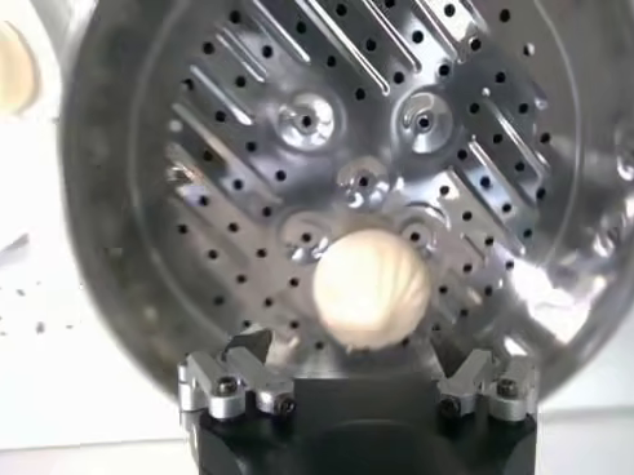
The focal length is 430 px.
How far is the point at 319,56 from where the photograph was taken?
24.5 cm

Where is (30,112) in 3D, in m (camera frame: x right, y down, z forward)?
(-0.246, -0.107, 0.375)

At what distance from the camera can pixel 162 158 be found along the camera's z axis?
25.8cm

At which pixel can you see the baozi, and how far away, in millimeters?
[369, 291], 252 millimeters

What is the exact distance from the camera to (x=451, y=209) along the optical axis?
0.275 meters

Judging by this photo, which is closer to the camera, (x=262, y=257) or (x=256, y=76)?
(x=256, y=76)

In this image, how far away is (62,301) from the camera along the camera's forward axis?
44.5cm

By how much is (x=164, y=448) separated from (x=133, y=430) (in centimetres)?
4.3

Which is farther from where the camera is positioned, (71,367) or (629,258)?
(71,367)

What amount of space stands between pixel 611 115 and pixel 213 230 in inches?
9.48

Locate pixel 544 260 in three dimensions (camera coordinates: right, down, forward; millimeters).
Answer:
(153, 15, 280)

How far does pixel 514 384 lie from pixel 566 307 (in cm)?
13.1

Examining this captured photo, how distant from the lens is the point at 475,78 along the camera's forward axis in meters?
0.249

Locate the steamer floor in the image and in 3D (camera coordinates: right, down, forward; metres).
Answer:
(304, 168), at (-0.008, -0.043, 0.266)

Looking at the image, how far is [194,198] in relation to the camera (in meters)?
0.269

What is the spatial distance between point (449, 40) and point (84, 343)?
451 mm

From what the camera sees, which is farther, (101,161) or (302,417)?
(101,161)

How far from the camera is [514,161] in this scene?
265mm

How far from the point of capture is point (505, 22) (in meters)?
0.238
